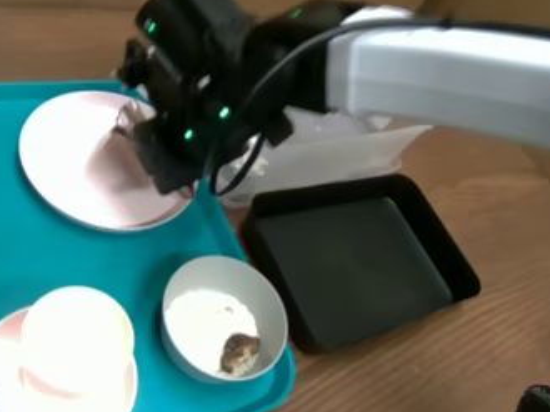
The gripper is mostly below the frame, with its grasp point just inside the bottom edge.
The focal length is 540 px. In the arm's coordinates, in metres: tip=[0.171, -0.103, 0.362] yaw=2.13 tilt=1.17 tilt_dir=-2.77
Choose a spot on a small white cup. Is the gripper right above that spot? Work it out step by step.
Small white cup: at (77, 336)
Where the gripper would land: below the image
Gap right in the image ~ -0.010 m
Gap up in the image ~ 0.137 m
Image right, in the arm's axes = (cos(yaw), sin(yaw)) = (cos(2.13), sin(2.13)) = (-0.531, 0.848)
Image up, in the arm's axes = (-sin(yaw), cos(yaw)) = (-0.848, -0.531)
Move = gap right * image right + gap up * image up = -0.010 * (-0.531, 0.848) + 0.137 * (-0.848, -0.531) = (-0.111, -0.081) m
Goal = tip + move = (0.171, -0.103) + (-0.111, -0.081) = (0.060, -0.184) m
Distance to move = sqrt((-0.111)**2 + (-0.081)**2) = 0.137 m
Lined up (within 0.02 m)? 0.137 >= 0.02, so no
